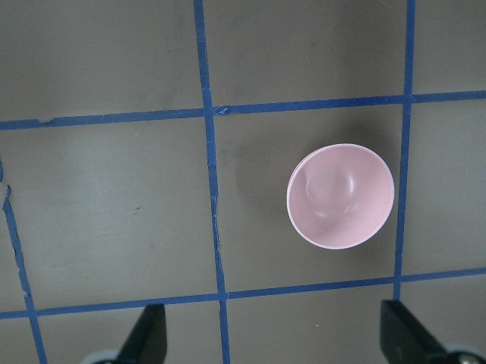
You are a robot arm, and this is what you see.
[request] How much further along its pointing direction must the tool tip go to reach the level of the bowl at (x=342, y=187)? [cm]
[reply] Approx. 27.6 centimeters.
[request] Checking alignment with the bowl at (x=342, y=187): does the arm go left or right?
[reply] Right.
